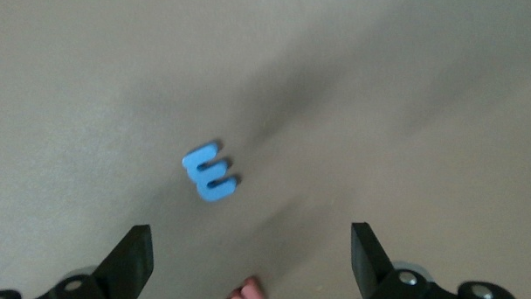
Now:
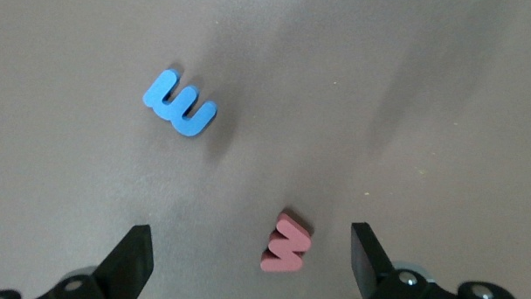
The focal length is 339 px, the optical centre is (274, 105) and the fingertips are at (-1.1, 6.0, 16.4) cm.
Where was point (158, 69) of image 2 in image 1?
[202, 138]
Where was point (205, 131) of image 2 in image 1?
[221, 200]
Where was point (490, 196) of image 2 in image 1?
out of view
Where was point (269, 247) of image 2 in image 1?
out of view
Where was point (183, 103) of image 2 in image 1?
[213, 175]
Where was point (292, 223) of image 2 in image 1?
[253, 289]
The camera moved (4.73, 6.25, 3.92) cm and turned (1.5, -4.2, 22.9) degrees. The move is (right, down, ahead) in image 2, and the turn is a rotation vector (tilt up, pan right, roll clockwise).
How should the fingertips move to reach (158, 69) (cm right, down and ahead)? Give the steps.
In image 1: (202, 138)
Lens distortion: small
Without the rotation = (202, 138) rotated by (-1.5, 4.2, -22.9) degrees = (247, 167)
Shift in y = 167 - 69 = 98 px
Pixels from centre = 167 - 105 = 62 px
Depth = (focal length * move down - pixels from centre * move ahead) / shift = (339 * 6.25 - 62 * 3.92) / 98 = (2118.75 - 243.04) / 98 = 1875.71 / 98 = 19.1 cm
Right of the camera = (x - centre x) * depth / focal length = (158 - 274) * 19.1 / 339 = -6.5 cm
Down from the camera = (y - centre y) * depth / focal length = (69 - 105) * 19.1 / 339 = -2.0 cm
Offset = (right, down, depth) - fingertips = (-6.5, -2.0, 19.1) - (-1.1, 6.0, 16.4) = (-5.4, -8.0, 2.7) cm
If I closed now, would that point be between the fingertips? no
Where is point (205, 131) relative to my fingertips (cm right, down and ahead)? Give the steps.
In image 1: (221, 200)
Lens distortion: small
Without the rotation = (221, 200) rotated by (-1.5, 4.2, -22.9) degrees = (288, 217)
Shift in y = 217 - 131 = 86 px
Pixels from centre = 217 - 105 = 112 px
Depth = (focal length * move down - pixels from centre * move ahead) / shift = (339 * 6.25 - 112 * 3.92) / 86 = (2118.75 - 439.04) / 86 = 1679.71 / 86 = 19.5 cm
Right of the camera = (x - centre x) * depth / focal length = (205 - 274) * 19.5 / 339 = -4.0 cm
Down from the camera = (y - centre y) * depth / focal length = (131 - 105) * 19.5 / 339 = 1.5 cm
Offset = (right, down, depth) - fingertips = (-4.0, 1.5, 19.5) - (-1.1, 6.0, 16.4) = (-2.9, -4.5, 3.1) cm
If I closed now, would that point be between the fingertips? no
